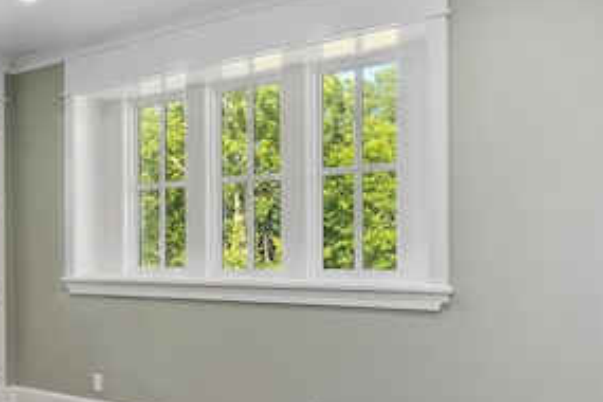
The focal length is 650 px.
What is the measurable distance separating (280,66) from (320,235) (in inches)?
40.3

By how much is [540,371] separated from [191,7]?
2713 mm

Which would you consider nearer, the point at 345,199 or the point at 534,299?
the point at 534,299

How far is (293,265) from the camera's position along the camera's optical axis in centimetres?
387

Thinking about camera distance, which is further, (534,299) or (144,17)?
(144,17)

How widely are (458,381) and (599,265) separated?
0.79 m

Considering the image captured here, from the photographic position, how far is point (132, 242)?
4562 mm

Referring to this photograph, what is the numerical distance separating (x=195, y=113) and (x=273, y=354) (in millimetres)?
1634

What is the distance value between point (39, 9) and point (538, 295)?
3128 millimetres

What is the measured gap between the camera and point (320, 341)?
144 inches

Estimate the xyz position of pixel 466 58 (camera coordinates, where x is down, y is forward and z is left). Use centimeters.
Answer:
(-66, 344, -73)

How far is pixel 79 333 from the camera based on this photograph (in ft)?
14.5

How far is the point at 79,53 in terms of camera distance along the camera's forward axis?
4492mm

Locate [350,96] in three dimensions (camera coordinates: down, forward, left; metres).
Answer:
(-0.57, 3.91, -0.24)

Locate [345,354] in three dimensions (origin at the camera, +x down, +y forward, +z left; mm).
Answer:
(830, 3585, -221)

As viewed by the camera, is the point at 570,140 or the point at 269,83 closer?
the point at 570,140

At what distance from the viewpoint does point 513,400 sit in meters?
3.21

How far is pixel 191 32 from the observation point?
13.4 feet

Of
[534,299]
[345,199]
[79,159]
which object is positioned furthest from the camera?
[79,159]

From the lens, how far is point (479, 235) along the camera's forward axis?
3.35 m

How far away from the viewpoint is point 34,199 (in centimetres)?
466

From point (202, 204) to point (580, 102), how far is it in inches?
82.6

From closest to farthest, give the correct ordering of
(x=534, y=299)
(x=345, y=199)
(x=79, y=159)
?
(x=534, y=299), (x=345, y=199), (x=79, y=159)
